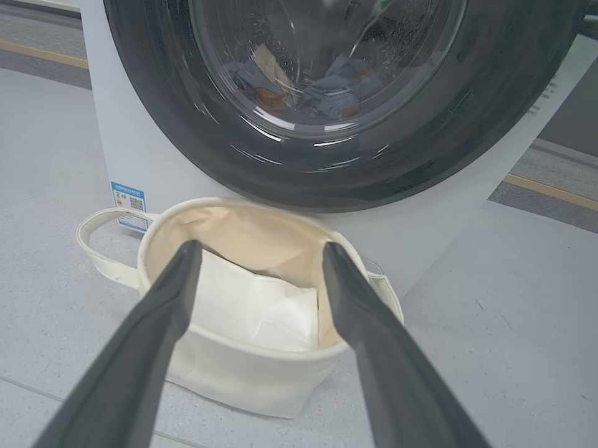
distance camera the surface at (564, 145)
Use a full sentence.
The distance between the camera and the surface at (564, 145) comes out to 1.327 meters.
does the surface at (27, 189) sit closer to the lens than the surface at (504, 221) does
yes
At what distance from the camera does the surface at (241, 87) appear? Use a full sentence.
The surface at (241, 87) has a depth from the camera of 0.427 meters.
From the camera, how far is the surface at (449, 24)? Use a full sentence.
The photo places the surface at (449, 24) at a depth of 0.331 meters.
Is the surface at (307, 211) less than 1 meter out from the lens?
yes
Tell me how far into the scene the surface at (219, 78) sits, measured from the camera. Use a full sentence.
The surface at (219, 78) appears at a camera distance of 0.402 meters.
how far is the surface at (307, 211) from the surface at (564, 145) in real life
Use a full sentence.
From the surface at (564, 145) to the surface at (307, 211) it is 1.447 meters.
